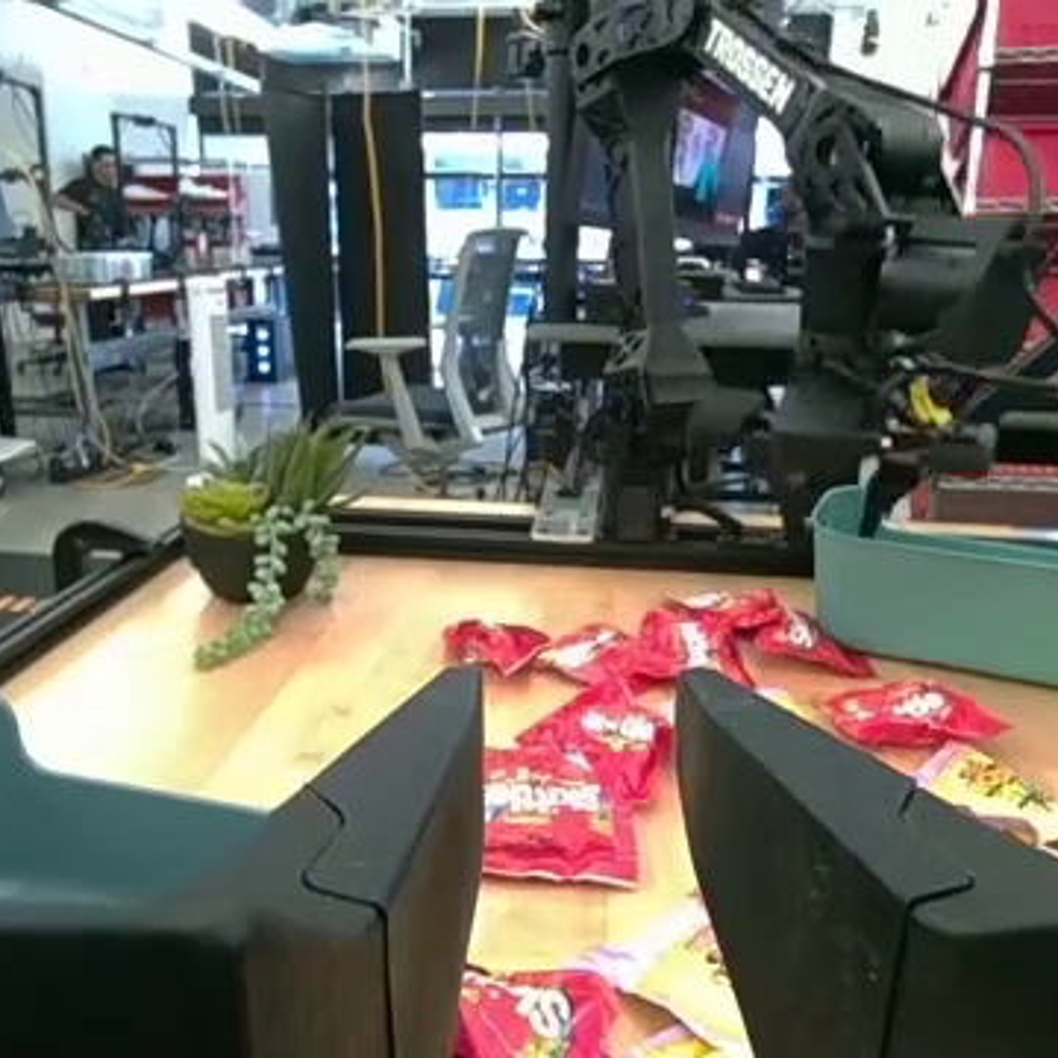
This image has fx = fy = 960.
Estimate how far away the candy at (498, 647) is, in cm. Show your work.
Real size ≈ 5.8 cm
Edges: (443, 638), (536, 654)
Size in pixels = √((536 - 443)² + (654 - 638)²) = 94 px
Distance = focal length · real size / size in pixels = 960 · 5.8 / 94 = 59.2 cm
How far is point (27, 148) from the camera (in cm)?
436.3
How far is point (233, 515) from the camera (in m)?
0.649
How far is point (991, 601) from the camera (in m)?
0.553
